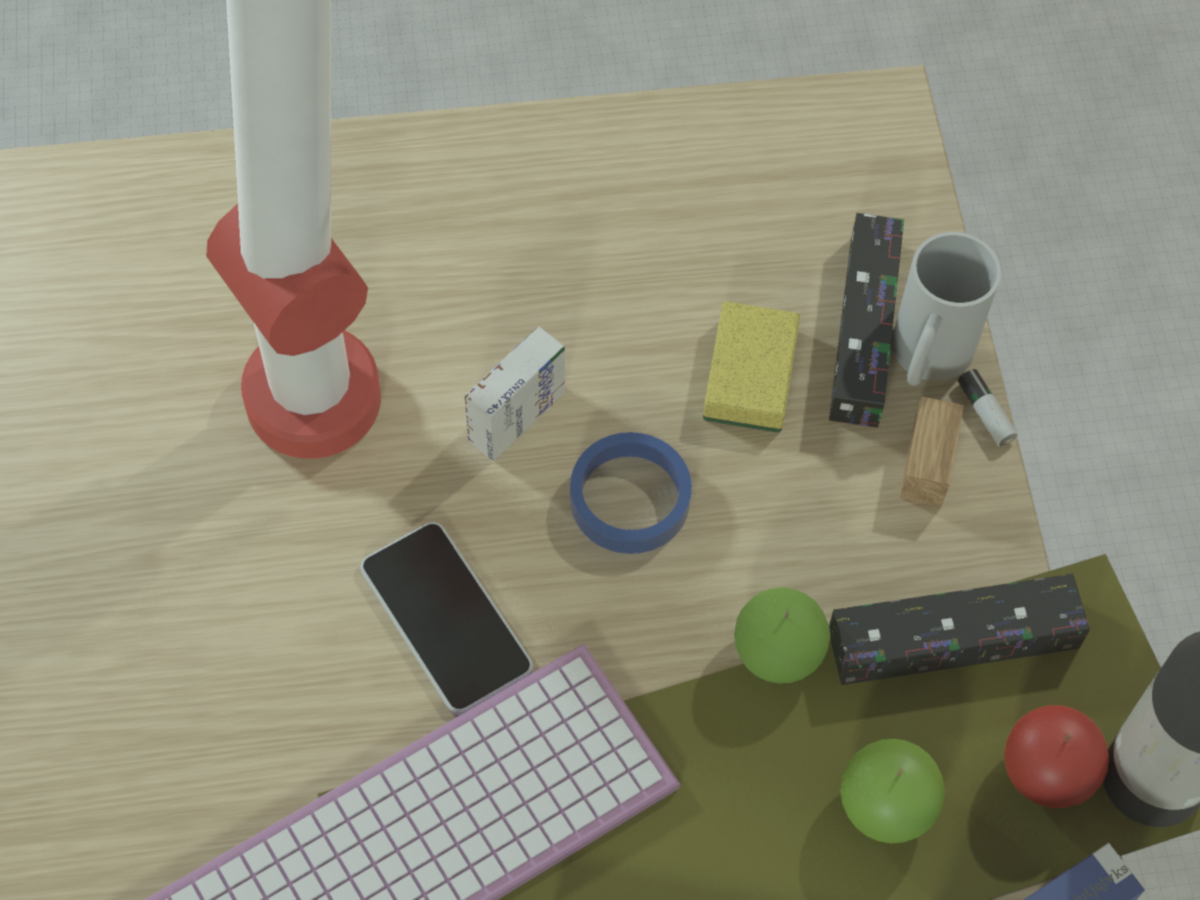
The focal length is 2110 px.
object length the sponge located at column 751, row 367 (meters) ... 0.10
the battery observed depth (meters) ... 1.68
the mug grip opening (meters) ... 0.07
